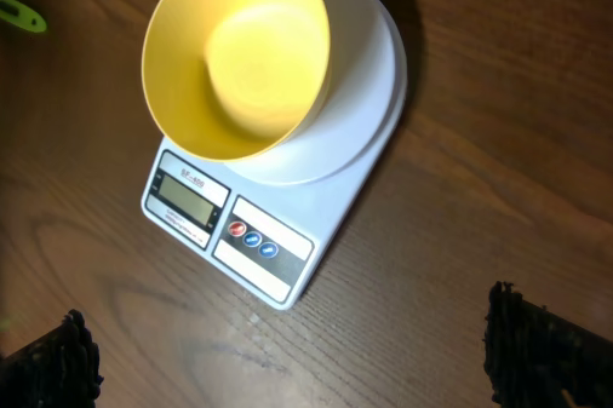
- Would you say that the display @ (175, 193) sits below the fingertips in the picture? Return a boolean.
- False
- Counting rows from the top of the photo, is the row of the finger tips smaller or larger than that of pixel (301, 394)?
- Smaller
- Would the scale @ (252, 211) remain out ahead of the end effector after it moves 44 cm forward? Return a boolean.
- False
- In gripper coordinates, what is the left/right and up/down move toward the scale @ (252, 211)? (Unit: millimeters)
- Left: 19 mm, then down: 54 mm
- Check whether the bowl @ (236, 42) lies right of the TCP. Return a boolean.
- False
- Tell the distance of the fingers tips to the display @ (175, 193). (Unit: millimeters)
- Roughly 232 mm
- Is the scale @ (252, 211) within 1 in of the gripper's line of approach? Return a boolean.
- False
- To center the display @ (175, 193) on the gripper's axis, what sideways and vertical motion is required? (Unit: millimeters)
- Left: 82 mm, then down: 53 mm
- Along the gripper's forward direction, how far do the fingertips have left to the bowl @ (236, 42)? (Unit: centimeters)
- Roughly 20.7 cm
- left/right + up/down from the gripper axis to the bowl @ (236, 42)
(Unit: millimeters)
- Left: 28 mm, then up: 57 mm
